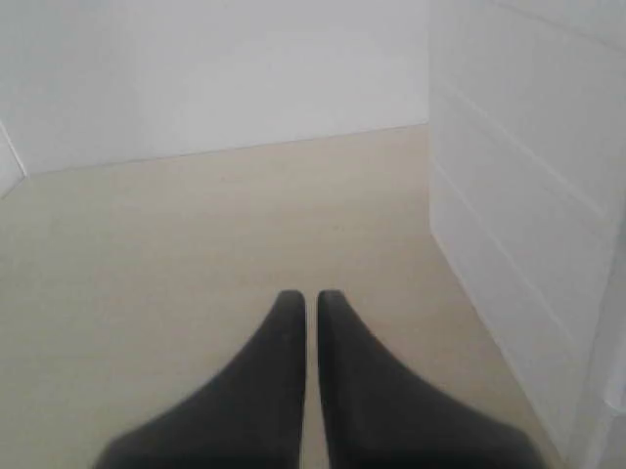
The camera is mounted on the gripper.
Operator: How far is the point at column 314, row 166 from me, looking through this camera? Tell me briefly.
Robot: It's about 24.4 in away.
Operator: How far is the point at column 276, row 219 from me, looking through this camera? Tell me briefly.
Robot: It's about 20.6 in away.
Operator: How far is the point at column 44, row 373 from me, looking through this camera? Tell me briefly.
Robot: It's about 14.8 in away.
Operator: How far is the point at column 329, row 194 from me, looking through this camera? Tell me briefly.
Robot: It's about 21.9 in away.
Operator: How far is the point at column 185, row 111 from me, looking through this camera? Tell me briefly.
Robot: It's about 26.4 in away.
